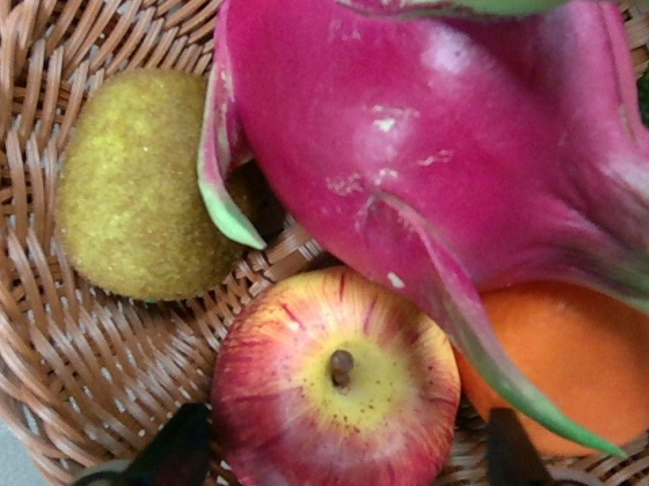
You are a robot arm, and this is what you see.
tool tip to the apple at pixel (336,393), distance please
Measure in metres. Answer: 0.039 m
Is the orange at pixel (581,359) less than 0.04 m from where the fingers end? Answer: No
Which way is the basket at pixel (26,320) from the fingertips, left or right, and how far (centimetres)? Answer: 8.5 cm to the left
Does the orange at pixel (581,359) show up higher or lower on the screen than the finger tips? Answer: Higher
